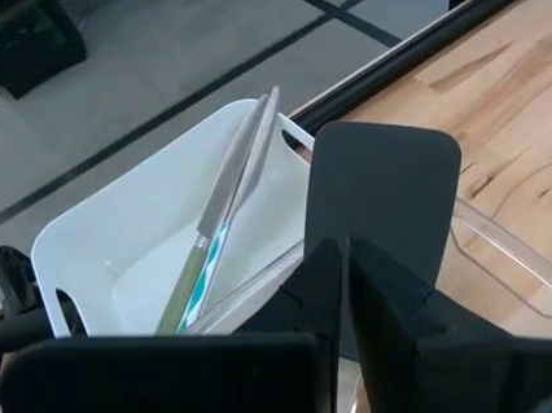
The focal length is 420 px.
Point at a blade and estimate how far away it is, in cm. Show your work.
Location: (236, 156)
Endpoints: (205, 235), (260, 98)
Apparent size = √((260 − 205)² + (235 − 98)²) = 148 px
Physical size ≈ 11.1 cm
Depth = focal length × physical size / apparent size = 420 × 11.1 / 148 = 31.5 cm
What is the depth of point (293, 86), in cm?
189.8
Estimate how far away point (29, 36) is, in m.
2.302
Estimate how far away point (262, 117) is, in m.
0.316
